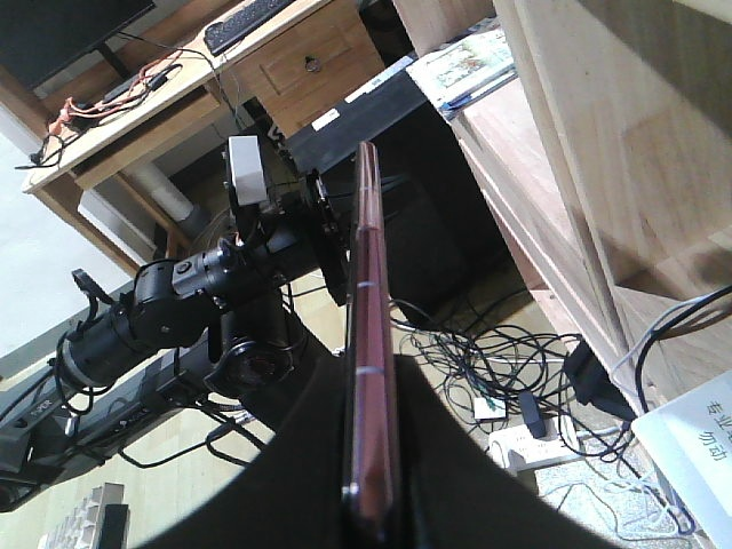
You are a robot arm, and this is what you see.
Which one's nearer, pixel [363, 309] or pixel [305, 72]?
pixel [363, 309]
i need the depth for pixel [33, 392]
Answer in cm. Number only.
47.8
I'd like to know the distance between pixel [614, 225] and pixel [65, 81]. Answer in cm. Number only.
215.1
